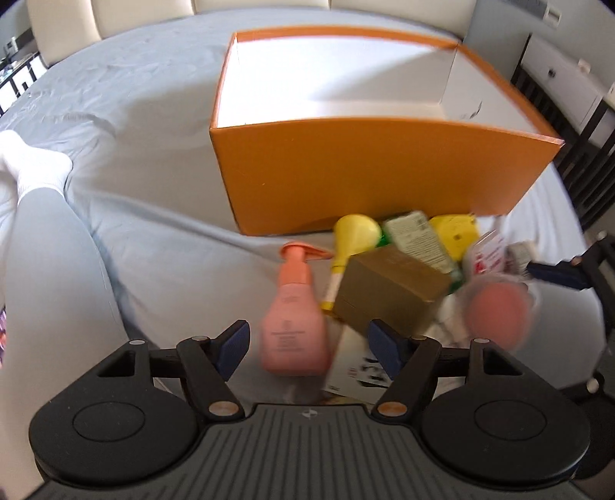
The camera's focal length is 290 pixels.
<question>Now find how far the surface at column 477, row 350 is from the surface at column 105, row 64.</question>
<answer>0.990 meters.</answer>
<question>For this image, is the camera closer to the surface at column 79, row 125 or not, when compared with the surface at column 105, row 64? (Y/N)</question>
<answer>Y.</answer>
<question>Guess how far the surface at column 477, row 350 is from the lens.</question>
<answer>0.083 meters.</answer>
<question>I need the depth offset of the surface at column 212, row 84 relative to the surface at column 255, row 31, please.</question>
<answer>0.146 meters.</answer>
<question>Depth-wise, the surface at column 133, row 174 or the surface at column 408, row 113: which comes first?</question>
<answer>The surface at column 133, row 174.</answer>
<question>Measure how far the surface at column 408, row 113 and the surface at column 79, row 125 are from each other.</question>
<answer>0.570 meters.</answer>
